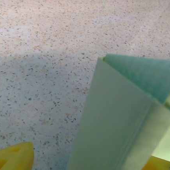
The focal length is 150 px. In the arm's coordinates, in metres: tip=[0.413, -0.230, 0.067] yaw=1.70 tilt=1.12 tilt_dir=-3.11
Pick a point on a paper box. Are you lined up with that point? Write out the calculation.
Paper box: pixel (116, 130)
Spot straight below the gripper: (54, 167)
Error right in the picture ~ 0.008 m
Error up in the picture ~ -0.005 m (measured parallel to the ground, though from here the point appears above the landing spot)
Picture right, in the arm's axes = (cos(yaw), sin(yaw)) = (cos(1.70), sin(1.70)) = (-0.129, 0.992)
Picture up, in the arm's axes = (-sin(yaw), cos(yaw)) = (-0.992, -0.129)
Move = error right * picture right + error up * picture up = 0.008 * (-0.129, 0.992) + (-0.005) * (-0.992, -0.129) = (0.004, 0.009) m
Goal = tip + move = (0.413, -0.230) + (0.004, 0.009) = (0.417, -0.221) m
Distance to move = sqrt(0.004**2 + 0.009**2) = 0.010 m
Lined up (within 0.02 m)? 0.010 < 0.02, so yes
